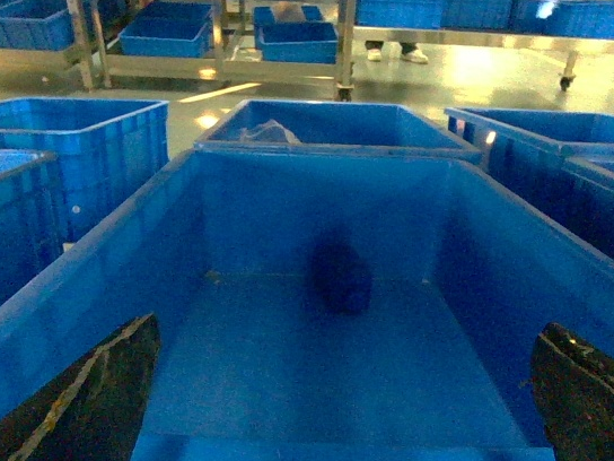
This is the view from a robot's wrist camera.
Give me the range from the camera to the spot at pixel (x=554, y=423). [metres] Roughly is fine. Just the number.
0.09

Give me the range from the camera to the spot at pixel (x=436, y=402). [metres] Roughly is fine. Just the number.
0.38

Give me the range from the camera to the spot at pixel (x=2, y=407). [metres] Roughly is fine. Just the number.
0.18

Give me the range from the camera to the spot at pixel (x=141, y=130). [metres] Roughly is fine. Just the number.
0.83

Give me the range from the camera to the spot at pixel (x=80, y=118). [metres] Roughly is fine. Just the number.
0.99

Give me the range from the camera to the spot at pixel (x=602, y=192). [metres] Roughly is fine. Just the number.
0.47

